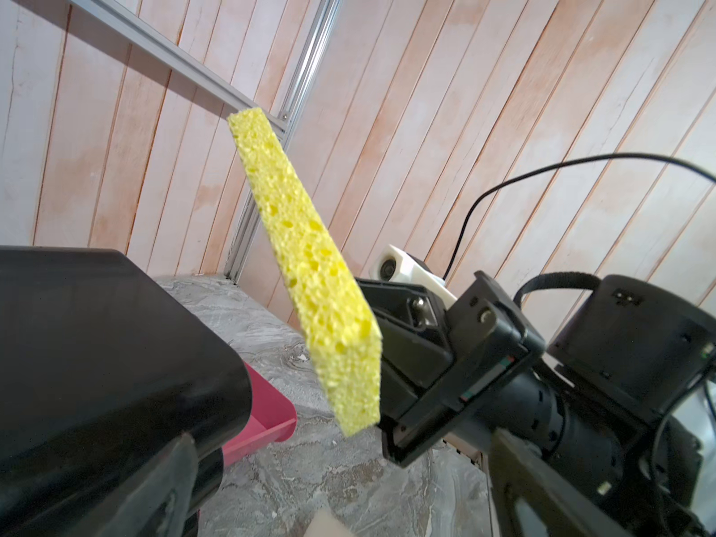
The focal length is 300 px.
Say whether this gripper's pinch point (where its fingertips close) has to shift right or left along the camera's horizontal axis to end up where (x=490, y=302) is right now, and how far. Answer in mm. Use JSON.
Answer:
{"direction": "right", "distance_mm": 67}

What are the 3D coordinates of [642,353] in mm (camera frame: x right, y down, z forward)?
(147, 41, 164)

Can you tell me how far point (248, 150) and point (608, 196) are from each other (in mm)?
666

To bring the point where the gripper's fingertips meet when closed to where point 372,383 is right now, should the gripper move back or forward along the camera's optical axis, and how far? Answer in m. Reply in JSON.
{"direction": "back", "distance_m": 0.017}

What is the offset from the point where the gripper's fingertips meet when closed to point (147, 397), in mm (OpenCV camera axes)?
(-95, 5, 43)

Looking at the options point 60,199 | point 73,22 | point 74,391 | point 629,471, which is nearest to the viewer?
point 74,391

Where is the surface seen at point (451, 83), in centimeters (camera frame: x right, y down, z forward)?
(19.0, -35.4, 63.6)

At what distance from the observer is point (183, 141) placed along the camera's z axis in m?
0.558

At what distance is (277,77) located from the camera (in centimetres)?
67.5

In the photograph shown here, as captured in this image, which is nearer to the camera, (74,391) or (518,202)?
(74,391)

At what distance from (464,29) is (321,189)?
41.7 cm

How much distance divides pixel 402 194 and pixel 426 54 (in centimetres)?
27.0

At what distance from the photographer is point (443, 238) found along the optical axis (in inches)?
25.75

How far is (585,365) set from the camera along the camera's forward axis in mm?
178

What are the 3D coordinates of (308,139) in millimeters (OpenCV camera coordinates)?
(-123, -294, 736)

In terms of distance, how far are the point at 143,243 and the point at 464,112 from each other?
2.251 ft

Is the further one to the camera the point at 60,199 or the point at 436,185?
the point at 436,185

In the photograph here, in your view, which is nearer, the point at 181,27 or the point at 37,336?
the point at 37,336

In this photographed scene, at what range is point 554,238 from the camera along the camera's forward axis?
591mm

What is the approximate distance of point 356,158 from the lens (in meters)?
0.704

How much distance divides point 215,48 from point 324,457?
659 millimetres

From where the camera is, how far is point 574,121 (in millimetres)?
576

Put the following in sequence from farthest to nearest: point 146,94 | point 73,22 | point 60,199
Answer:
point 146,94 → point 60,199 → point 73,22

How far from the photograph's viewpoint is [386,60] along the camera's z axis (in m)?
0.672

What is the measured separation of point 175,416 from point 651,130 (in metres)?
0.766

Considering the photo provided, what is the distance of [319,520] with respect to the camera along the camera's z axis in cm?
29.5

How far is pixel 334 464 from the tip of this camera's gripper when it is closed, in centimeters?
36.3
